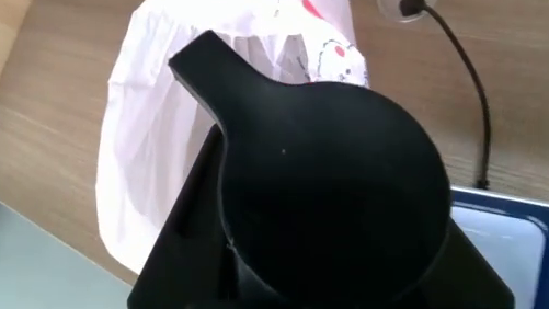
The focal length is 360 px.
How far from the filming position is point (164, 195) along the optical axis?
0.372 meters

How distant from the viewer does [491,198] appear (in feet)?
0.823

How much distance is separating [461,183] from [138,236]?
29.4 cm

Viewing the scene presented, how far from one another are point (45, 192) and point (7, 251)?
4.385 ft

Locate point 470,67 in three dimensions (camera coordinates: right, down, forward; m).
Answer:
(0.179, -0.080, 0.331)

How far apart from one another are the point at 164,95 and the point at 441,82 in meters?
0.282

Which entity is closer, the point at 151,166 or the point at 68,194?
the point at 151,166

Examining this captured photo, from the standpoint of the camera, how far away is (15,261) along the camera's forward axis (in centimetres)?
142.4

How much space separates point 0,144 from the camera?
54.2cm

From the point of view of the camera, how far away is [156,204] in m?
0.362

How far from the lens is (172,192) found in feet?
1.241

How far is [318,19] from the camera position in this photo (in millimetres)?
286

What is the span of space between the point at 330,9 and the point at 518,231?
0.694 feet

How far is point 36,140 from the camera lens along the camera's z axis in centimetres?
51.5

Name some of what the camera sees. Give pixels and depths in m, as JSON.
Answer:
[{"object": "bag", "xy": [163, 115], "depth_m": 0.387}, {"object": "scanner", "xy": [525, 263], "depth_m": 0.237}]

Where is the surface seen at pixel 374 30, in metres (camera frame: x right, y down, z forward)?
(0.104, -0.130, 0.374)

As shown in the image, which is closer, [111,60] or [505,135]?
[505,135]

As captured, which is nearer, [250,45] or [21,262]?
[250,45]
